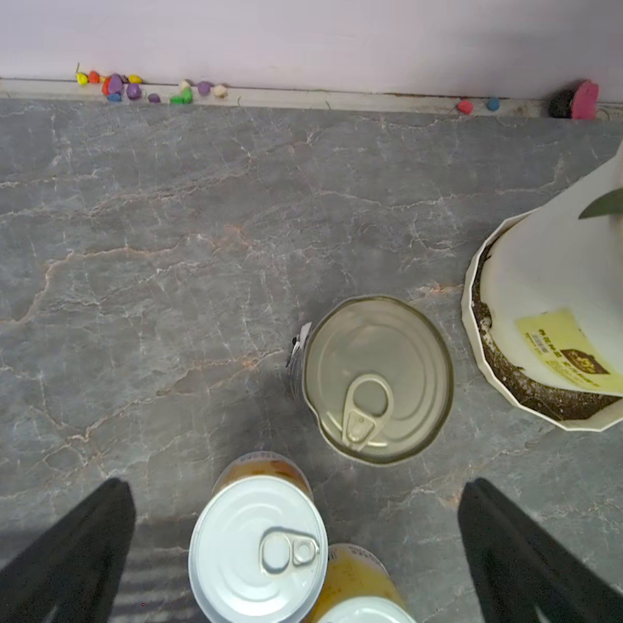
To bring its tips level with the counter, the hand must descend 16.5 cm.
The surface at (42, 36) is 3.9 cm above the counter.
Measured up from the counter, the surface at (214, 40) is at 4.5 cm.
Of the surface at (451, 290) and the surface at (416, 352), the surface at (416, 352) is higher.
